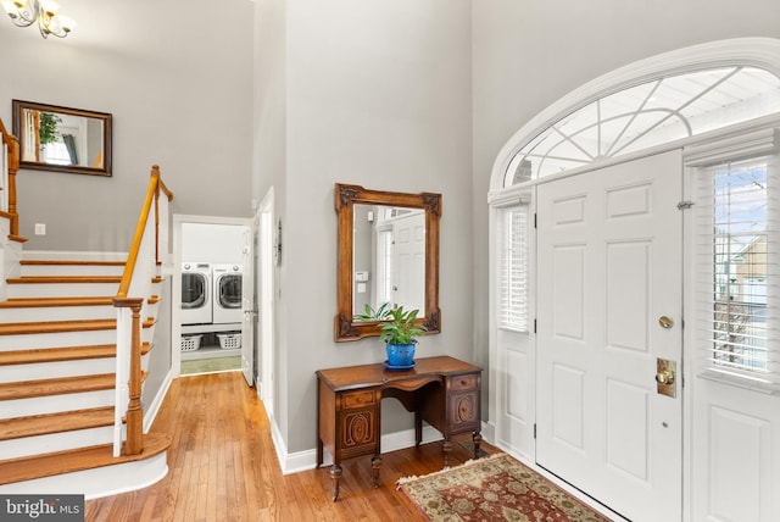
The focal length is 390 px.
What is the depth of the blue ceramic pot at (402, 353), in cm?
285.7
